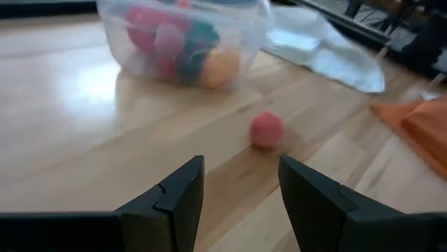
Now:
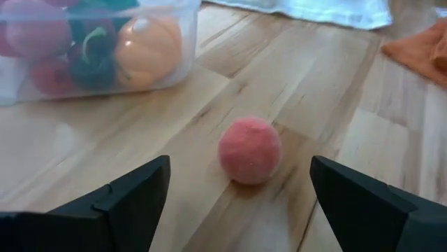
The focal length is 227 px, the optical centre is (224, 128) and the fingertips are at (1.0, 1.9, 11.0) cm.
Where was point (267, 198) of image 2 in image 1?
[269, 158]
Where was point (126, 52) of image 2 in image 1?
[209, 63]
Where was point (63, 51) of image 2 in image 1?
[177, 55]
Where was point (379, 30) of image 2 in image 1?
[372, 94]
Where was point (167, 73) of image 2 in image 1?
[227, 81]
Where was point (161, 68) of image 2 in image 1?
[225, 77]
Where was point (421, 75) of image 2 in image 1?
[390, 128]
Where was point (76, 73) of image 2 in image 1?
[180, 68]
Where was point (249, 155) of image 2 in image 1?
[267, 129]
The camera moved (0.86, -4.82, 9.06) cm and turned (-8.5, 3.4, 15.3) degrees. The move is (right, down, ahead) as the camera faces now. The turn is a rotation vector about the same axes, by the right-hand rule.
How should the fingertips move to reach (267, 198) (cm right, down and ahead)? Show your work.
In image 1: (269, 158)
Lens distortion: small
Corrected for the turn = (269, 158) rotated by (8.5, -3.4, -15.3) degrees = (257, 113)
Disparity in y = 113 - 198 = -85 px
Pixels from centre = 113 - 128 = -15 px
Depth = (focal length × move down - pixels from centre × move ahead) / disparity = (227 × (-4.82) - (-15) × 9.06) / (-85) = (-1094.14 - (-135.9)) / (-85) = -958.24 / (-85) = 11.3 cm
Right of the camera = (x - centre x) × depth / focal length = (267 - 224) × 11.3 / 227 = 2.1 cm
Down from the camera = (y - centre y) × depth / focal length = (198 - 128) × 11.3 / 227 = 3.5 cm
Offset = (right, down, depth) - fingertips = (2.1, 3.5, 11.3) - (1.0, 1.9, 11.0) = (1.1, 1.6, 0.3) cm
Is that point where the fingertips would close? maybe
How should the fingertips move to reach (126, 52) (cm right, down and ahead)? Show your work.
In image 1: (209, 63)
Lens distortion: small
Corrected for the turn = (209, 63) rotated by (8.5, -3.4, -15.3) degrees = (172, 33)
Disparity in x = 172 - 126 = 46 px
Pixels from centre = 172 - 224 = -52 px
Depth = (focal length × move right - pixels from centre × move ahead) / disparity = (227 × 0.86 - (-52) × 9.06) / 46 = (195.22 - (-471.12)) / 46 = 666.34 / 46 = 14.5 cm
Right of the camera = (x - centre x) × depth / focal length = (126 - 224) × 14.5 / 227 = -6.3 cm
Down from the camera = (y - centre y) × depth / focal length = (52 - 128) × 14.5 / 227 = -4.9 cm
Offset = (right, down, depth) - fingertips = (-6.3, -4.9, 14.5) - (1.0, 1.9, 11.0) = (-7.3, -6.8, 3.5) cm
Is that point where the fingertips would close? no
